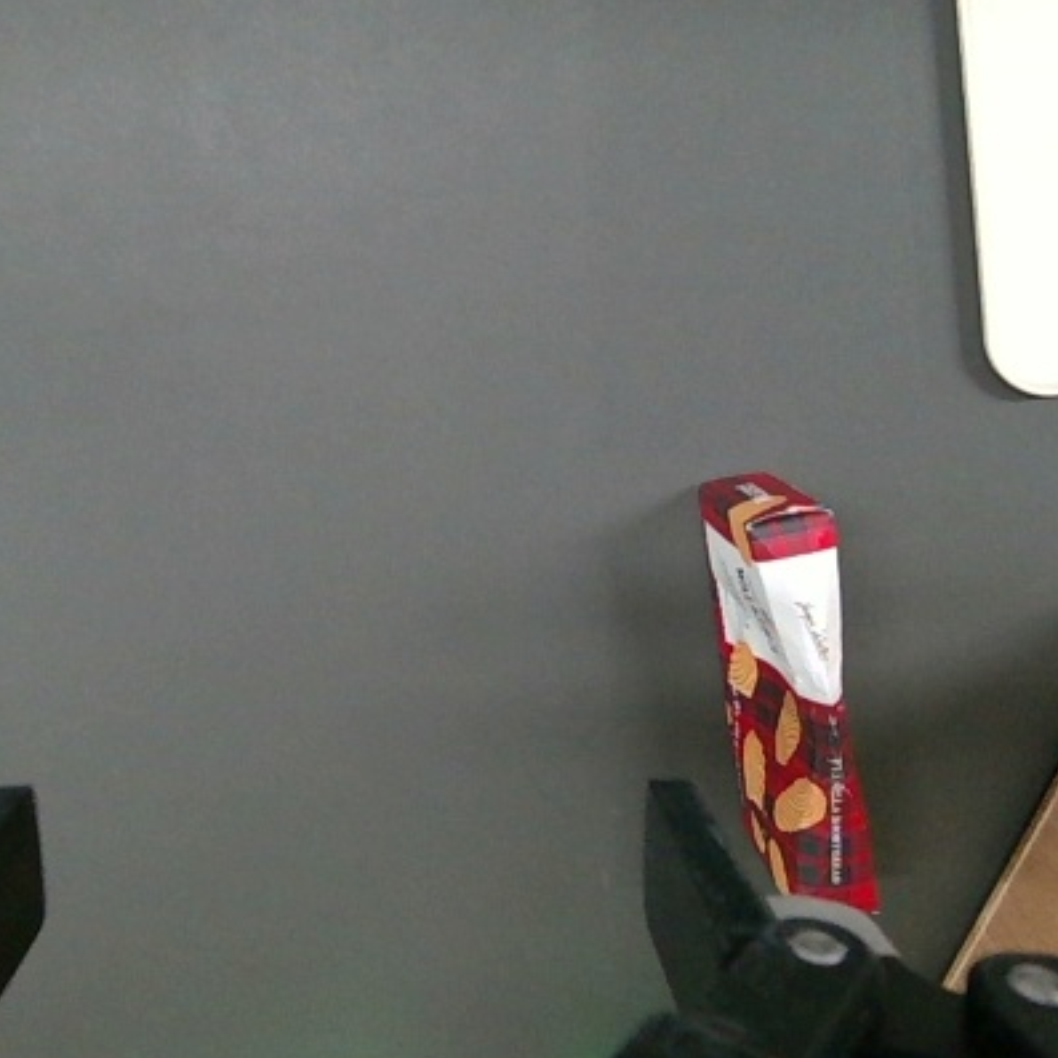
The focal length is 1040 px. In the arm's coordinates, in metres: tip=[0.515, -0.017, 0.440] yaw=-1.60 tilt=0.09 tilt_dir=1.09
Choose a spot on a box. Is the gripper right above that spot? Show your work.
Box: pixel (792, 686)
Where the gripper would land: (447, 456)
Offset right in the image: about 0.174 m
Offset up in the image: about -0.105 m
Image right, in the arm's axes = (cos(yaw), sin(yaw)) = (cos(-1.60), sin(-1.60)) = (-0.029, -1.000)
Image up, in the arm's axes = (-sin(yaw), cos(yaw)) = (1.000, -0.029)
Move = offset right * image right + offset up * image up = 0.174 * (-0.029, -1.000) + (-0.105) * (1.000, -0.029) = (-0.110, -0.171) m
Target = tip + move = (0.515, -0.017) + (-0.110, -0.171) = (0.405, -0.188) m
Distance to move = sqrt((-0.110)^2 + (-0.171)^2) = 0.203 m
Lined up (within 0.02 m)? 0.203 >= 0.02, so no
